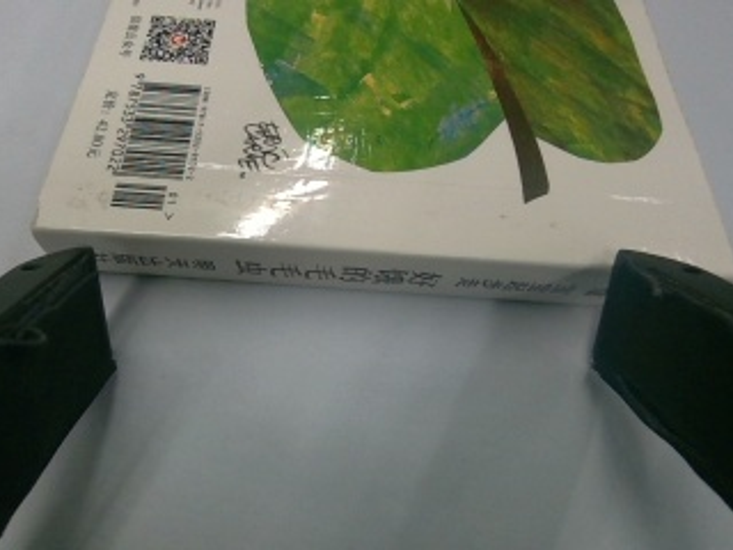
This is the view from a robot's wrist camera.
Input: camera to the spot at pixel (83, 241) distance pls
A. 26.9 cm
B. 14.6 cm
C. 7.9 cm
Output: C.
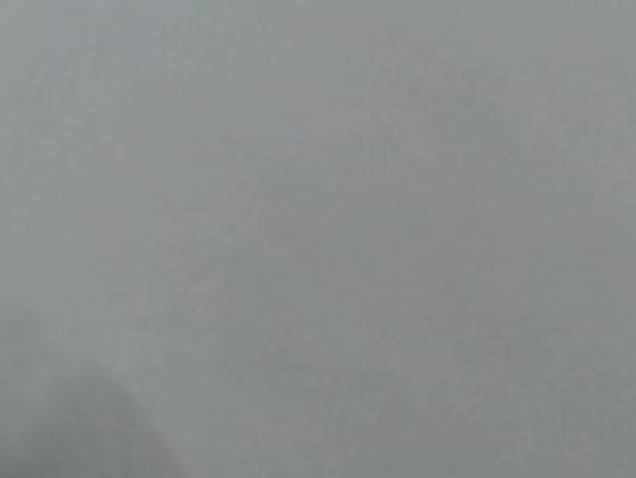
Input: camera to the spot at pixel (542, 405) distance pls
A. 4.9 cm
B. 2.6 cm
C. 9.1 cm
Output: C.
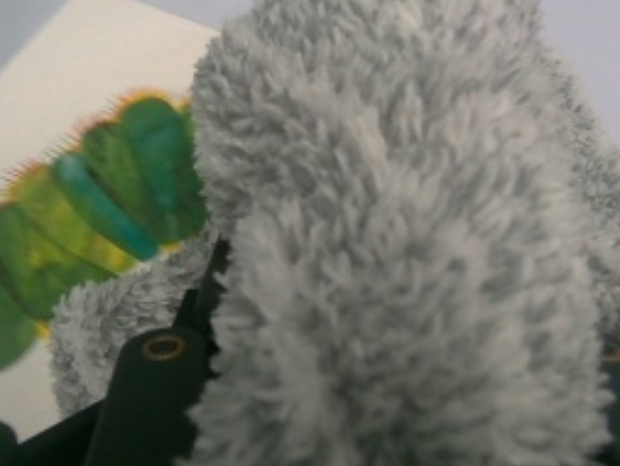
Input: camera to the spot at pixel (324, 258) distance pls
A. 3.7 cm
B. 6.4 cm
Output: B.
